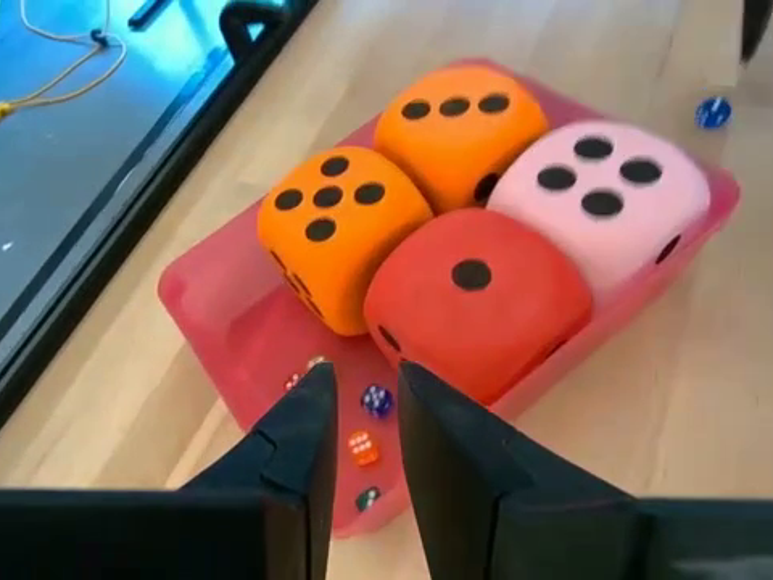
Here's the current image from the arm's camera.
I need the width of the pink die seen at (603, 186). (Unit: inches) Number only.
3.3

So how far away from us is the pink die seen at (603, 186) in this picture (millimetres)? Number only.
245

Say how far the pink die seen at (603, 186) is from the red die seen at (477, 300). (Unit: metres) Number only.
0.088

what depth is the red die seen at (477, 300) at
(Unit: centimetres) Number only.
22.5

